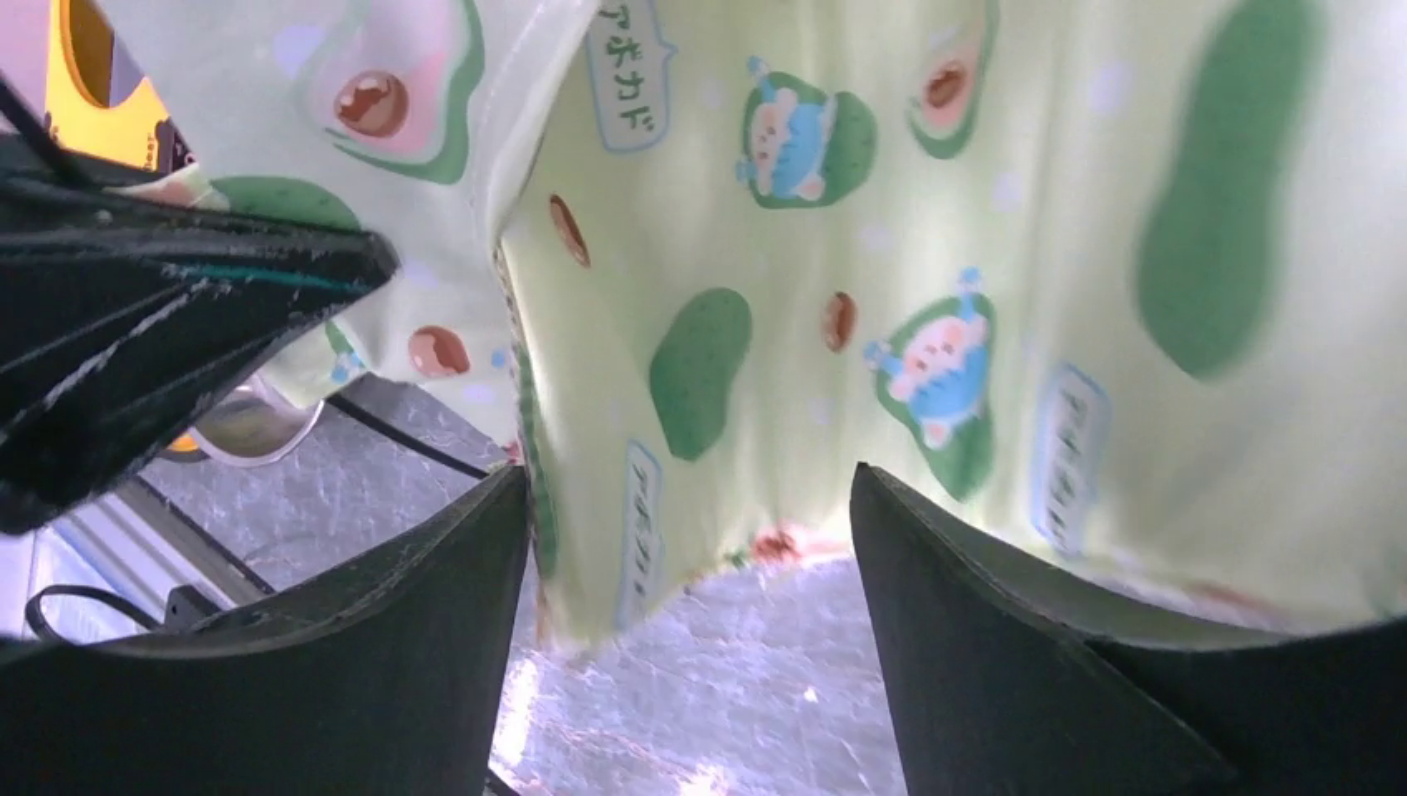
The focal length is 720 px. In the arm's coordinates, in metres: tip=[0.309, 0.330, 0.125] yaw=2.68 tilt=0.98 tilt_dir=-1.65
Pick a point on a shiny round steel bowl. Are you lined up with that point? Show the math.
Shiny round steel bowl: pixel (256, 427)
Spot straight below the gripper: (831, 452)
Offset right in the image ~ -0.328 m
Offset up in the image ~ 0.004 m
Image right, in the arm's axes = (cos(yaw), sin(yaw)) = (cos(2.68), sin(2.68)) = (-0.895, 0.445)
Image up, in the arm's axes = (-sin(yaw), cos(yaw)) = (-0.445, -0.895)
Move = offset right * image right + offset up * image up = -0.328 * (-0.895, 0.445) + 0.004 * (-0.445, -0.895) = (0.292, -0.150) m
New position = tip + move = (0.309, 0.330) + (0.292, -0.150) = (0.601, 0.180) m
Distance to move = sqrt(0.292**2 + (-0.150)**2) = 0.328 m
Lined up (within 0.02 m)? 0.328 >= 0.02, so no
